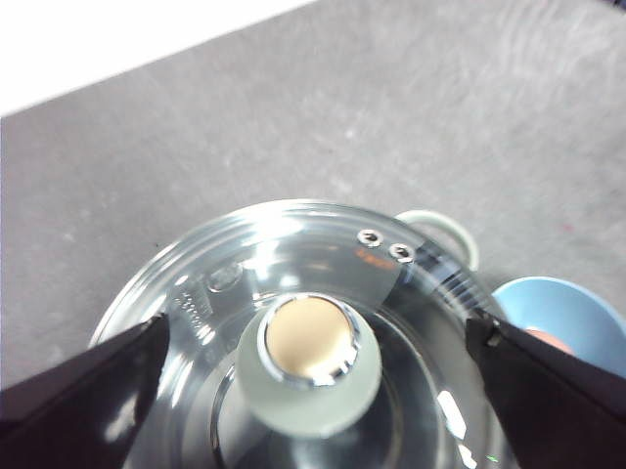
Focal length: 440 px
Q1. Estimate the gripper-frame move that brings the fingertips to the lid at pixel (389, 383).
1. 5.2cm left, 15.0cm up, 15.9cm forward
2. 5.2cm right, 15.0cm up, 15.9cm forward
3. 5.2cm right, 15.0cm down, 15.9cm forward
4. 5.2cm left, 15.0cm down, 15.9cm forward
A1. 3.

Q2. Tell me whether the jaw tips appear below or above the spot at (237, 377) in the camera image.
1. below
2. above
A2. 2.

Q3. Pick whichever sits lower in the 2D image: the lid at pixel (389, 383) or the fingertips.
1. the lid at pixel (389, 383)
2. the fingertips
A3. 1.

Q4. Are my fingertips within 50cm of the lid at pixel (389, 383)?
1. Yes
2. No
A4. 1.

